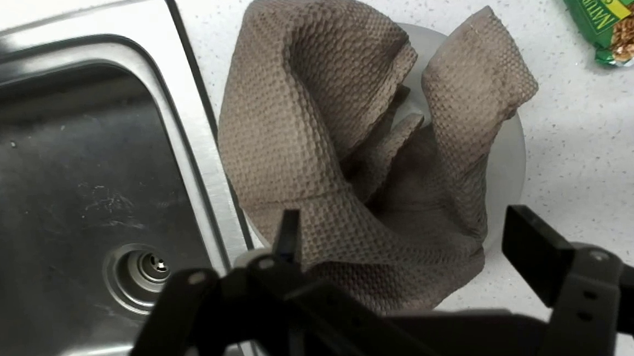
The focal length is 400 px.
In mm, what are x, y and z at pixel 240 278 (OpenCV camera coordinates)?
(-22, 29, 117)

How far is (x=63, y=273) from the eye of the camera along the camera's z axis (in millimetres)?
561

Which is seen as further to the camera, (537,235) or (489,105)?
(489,105)

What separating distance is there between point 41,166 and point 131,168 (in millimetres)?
122

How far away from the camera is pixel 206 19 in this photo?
13.64 inches

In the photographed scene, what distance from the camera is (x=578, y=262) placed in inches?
4.48

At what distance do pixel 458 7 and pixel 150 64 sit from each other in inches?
10.50

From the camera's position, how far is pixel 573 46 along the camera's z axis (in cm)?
31.8

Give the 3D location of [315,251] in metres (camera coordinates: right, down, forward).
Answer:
(-0.001, 0.036, 0.193)

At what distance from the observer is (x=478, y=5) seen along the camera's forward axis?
31.8 centimetres

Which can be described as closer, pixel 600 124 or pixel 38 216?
pixel 600 124

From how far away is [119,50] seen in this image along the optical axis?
36.4 cm

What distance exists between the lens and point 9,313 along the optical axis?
57.2 centimetres

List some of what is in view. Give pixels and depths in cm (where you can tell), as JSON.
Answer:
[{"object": "bowl", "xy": [511, 162], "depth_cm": 34.8}, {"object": "towel", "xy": [281, 140]}]

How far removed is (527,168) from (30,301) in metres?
0.662

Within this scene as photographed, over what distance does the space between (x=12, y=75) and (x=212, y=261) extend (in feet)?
0.842

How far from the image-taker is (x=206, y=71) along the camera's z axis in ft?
1.178

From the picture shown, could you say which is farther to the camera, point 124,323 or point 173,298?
point 124,323
